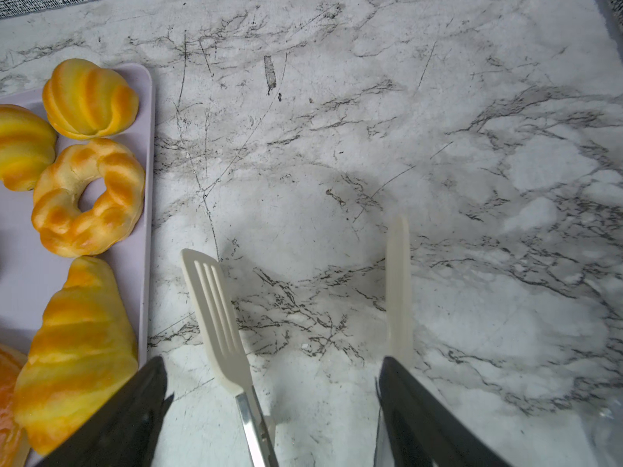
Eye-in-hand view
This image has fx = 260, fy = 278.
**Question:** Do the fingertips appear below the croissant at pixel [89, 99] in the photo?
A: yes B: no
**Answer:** A: yes

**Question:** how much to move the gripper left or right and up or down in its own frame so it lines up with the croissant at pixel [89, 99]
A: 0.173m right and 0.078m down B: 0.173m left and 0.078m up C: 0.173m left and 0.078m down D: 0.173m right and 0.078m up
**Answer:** B: 0.173m left and 0.078m up

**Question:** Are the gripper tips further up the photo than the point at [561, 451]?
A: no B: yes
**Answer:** B: yes

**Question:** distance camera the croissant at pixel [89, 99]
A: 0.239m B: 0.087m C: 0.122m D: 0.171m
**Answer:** A: 0.239m

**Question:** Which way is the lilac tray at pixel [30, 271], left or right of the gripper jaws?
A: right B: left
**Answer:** B: left

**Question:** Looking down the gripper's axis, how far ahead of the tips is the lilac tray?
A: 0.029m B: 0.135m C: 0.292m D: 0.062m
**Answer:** B: 0.135m

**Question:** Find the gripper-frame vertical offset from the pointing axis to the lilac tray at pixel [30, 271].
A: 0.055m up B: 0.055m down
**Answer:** B: 0.055m down

